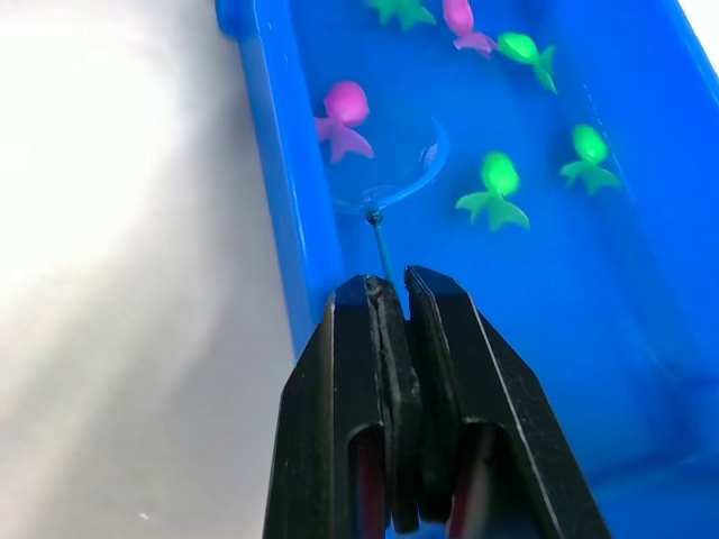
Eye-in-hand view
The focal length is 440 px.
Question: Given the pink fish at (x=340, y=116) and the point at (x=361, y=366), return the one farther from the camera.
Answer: The pink fish at (x=340, y=116), it's more distant.

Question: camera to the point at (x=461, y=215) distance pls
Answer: Close to 7.1 inches.

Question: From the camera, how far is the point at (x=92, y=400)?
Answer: Looks like 5.5 inches.

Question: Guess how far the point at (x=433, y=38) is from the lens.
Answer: It's about 8.2 inches away.

